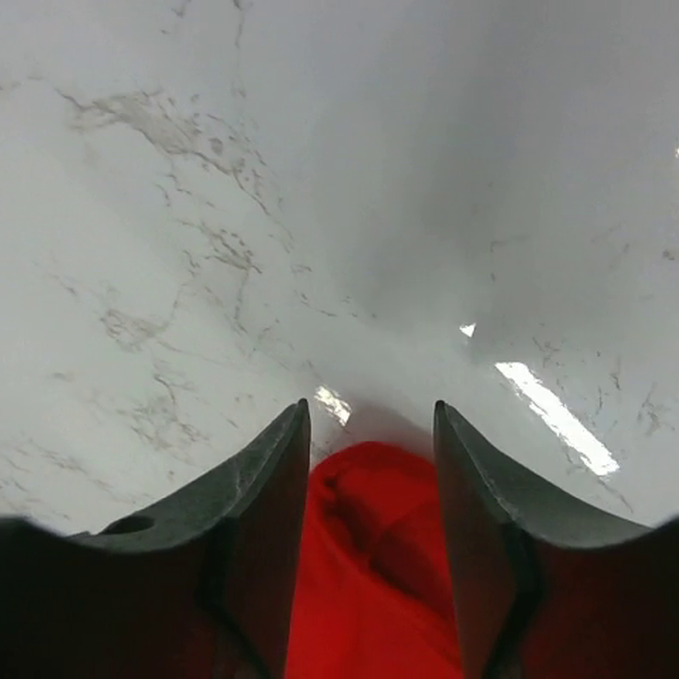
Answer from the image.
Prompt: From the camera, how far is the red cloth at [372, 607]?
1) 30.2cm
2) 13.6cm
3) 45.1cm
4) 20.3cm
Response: 4

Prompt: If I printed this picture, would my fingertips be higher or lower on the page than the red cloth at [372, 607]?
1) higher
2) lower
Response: 1

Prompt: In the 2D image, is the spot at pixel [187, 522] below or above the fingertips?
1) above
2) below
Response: 2

